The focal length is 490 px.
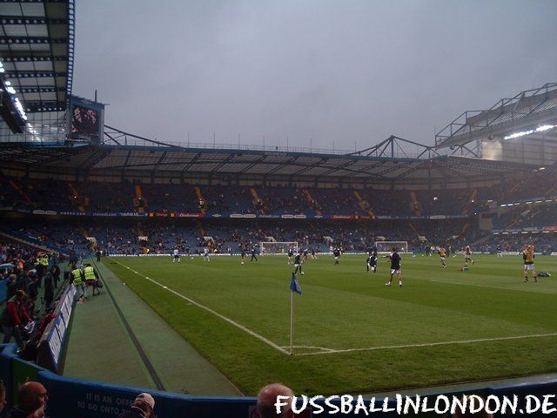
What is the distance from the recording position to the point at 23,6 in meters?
28.6

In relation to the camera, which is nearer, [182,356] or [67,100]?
[182,356]

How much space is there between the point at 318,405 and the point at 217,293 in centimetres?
1659

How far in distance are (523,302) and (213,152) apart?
174ft

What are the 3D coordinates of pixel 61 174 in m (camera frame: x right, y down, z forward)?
(-34.59, -5.48, 77.38)

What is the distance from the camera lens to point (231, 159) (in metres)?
71.9

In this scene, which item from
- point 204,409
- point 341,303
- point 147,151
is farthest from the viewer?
point 147,151

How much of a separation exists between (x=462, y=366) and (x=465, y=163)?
74.5 m

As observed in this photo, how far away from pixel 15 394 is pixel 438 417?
22.2 ft

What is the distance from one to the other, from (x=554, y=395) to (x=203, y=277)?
25.8 metres

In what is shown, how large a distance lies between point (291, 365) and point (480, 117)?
2918 inches

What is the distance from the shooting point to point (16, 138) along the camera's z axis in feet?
184

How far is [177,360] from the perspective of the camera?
35.3ft

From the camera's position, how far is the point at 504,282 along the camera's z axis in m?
26.2

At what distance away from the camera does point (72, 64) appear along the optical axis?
3747 centimetres

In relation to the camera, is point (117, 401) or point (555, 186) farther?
point (555, 186)

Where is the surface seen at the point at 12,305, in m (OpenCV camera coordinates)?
(-6.58, 2.38, 12.02)

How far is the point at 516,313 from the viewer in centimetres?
1603

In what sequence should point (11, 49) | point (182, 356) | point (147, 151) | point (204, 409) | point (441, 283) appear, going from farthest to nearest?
1. point (147, 151)
2. point (11, 49)
3. point (441, 283)
4. point (182, 356)
5. point (204, 409)

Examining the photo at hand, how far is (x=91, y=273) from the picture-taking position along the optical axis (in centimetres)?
2338

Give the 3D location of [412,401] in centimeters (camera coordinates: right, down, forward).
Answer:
(166, 240, 604)

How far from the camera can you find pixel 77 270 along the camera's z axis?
71.4 feet

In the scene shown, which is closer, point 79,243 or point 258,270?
point 258,270
